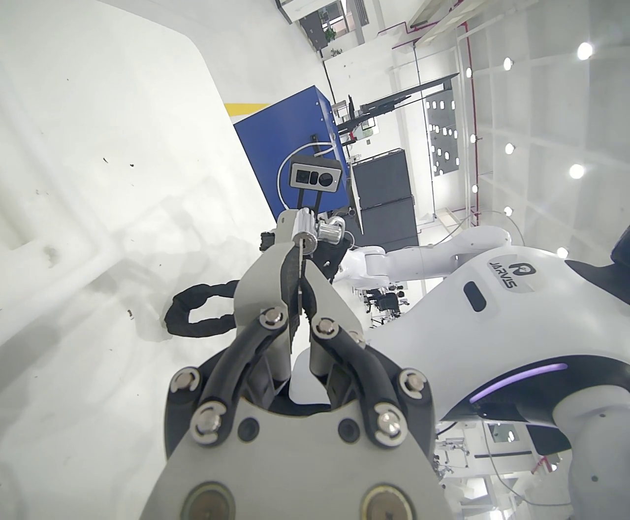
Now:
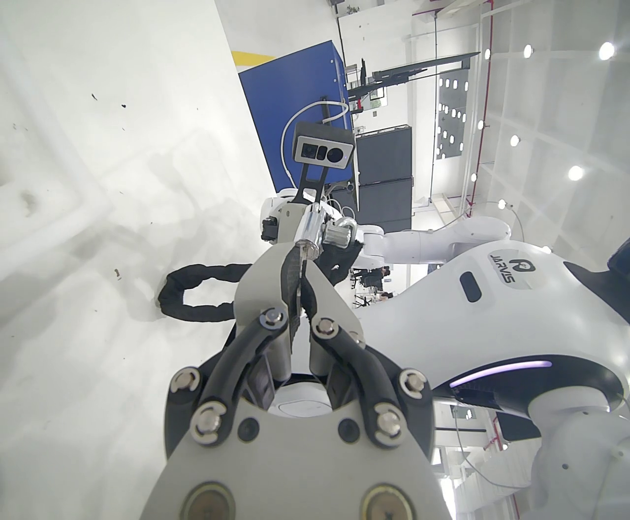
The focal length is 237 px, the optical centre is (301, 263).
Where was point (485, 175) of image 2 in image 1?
[485, 185]
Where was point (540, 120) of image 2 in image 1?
[531, 126]
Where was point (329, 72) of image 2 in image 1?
[316, 113]
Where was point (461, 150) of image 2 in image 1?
[458, 165]
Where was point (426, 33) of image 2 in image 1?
[407, 63]
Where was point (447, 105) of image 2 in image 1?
[437, 125]
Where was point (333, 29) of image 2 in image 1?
[320, 72]
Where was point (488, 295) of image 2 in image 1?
[492, 302]
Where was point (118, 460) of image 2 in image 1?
[134, 497]
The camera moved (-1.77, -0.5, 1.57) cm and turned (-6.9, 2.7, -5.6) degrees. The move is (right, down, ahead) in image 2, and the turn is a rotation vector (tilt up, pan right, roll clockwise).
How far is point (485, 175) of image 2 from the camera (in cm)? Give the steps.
Same point in image 1: (485, 185)
Lens distortion: too large to triangulate
Depth by eye: about 565.0 cm
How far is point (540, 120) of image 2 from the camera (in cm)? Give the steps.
Same point in image 1: (531, 126)
Lens distortion: too large to triangulate
Depth by eye: about 374.7 cm
